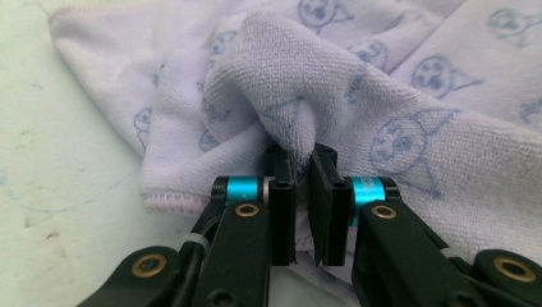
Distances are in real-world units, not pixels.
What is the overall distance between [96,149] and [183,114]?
57 millimetres

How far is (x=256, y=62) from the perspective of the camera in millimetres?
95

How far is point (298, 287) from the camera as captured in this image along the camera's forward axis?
0.385 ft

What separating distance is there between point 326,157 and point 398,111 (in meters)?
0.04

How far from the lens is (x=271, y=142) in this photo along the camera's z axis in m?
0.11

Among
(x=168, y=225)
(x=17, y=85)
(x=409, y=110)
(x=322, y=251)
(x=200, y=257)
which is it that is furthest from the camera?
(x=17, y=85)

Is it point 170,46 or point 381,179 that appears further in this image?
point 170,46

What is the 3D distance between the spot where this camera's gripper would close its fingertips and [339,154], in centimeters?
2.0

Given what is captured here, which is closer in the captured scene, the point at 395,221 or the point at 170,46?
the point at 395,221

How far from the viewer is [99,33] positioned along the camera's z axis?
7.55 inches

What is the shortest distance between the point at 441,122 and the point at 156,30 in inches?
7.30

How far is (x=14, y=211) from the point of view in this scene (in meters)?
0.13

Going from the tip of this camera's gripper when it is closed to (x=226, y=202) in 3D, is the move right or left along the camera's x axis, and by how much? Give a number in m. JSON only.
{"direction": "left", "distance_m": 0.023}

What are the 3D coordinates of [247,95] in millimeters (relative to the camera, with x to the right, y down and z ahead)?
(-8, -20, 97)

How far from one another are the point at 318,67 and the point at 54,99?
0.16 metres

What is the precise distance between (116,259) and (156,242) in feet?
0.06

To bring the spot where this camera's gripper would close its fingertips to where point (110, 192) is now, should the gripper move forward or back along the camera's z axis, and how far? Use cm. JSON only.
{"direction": "forward", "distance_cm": 2.3}

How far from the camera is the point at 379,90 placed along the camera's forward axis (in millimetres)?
104

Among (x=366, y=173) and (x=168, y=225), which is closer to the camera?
(x=366, y=173)

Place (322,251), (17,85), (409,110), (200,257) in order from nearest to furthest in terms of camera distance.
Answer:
(200,257) → (322,251) → (409,110) → (17,85)

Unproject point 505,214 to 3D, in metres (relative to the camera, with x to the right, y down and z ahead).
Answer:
(0.079, 0.020, 0.093)

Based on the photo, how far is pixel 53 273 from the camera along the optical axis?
0.387ft

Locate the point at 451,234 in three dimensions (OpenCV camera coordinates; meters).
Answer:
(0.059, 0.027, 0.090)

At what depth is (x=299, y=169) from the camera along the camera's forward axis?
0.10 meters

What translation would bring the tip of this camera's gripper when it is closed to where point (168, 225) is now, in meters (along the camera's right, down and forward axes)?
(-0.057, 0.026, 0.015)

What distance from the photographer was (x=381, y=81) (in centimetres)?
10.3

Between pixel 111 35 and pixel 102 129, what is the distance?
81mm
